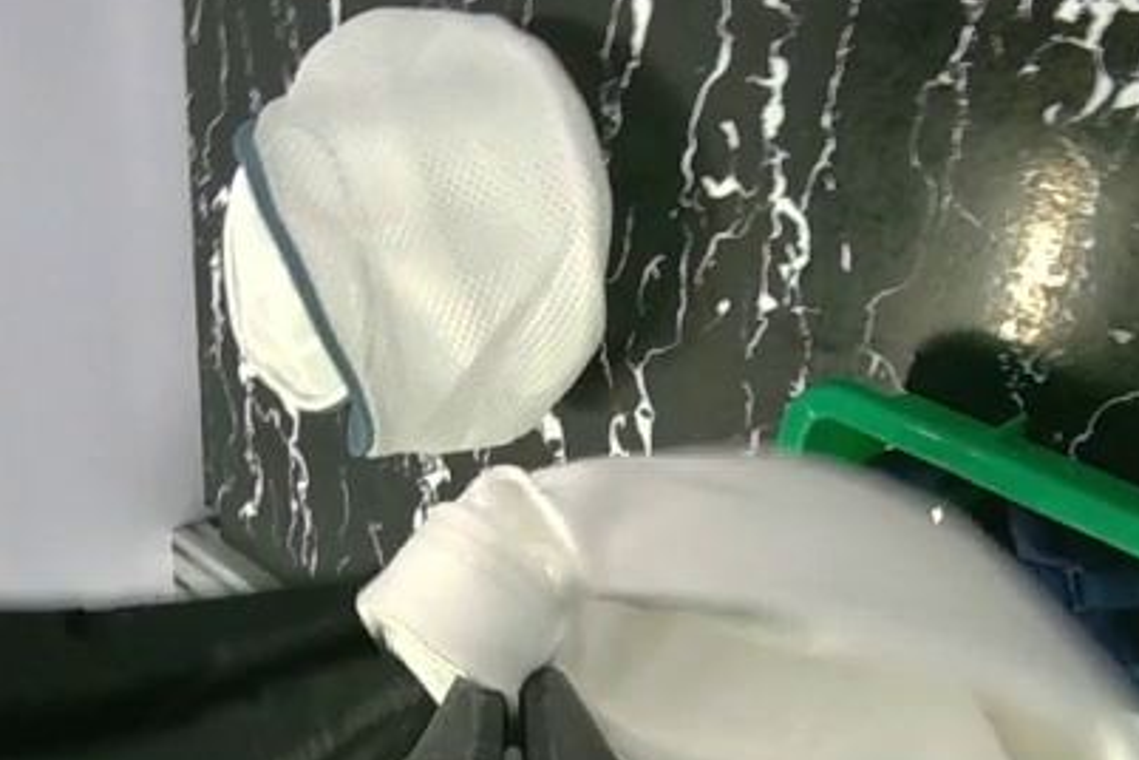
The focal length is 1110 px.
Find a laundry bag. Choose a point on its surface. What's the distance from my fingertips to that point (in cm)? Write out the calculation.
Where the fingertips would meet: pixel (516, 681), depth ≈ 14.9 cm
Laundry bag: pixel (429, 228), depth ≈ 44.3 cm
Ahead = object depth − fingertip depth = 44.3 − 14.9 = 29.4 cm
Right of the fingertips ≈ -3.8 cm
Down from the fingertips ≈ -14.2 cm
Total distance = √(ahead² + right² + down²) = √(29.4² + (-3.8)² + (-14.2)²) = 32.9 cm
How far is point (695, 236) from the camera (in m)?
0.462
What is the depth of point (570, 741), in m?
0.110
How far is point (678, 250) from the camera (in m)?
0.471
